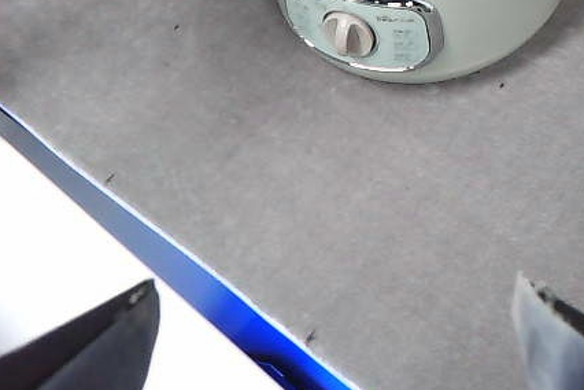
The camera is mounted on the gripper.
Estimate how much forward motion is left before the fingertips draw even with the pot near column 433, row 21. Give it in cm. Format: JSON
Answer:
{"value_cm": 31.7}
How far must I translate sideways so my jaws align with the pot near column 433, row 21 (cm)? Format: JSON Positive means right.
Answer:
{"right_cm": 5.7}
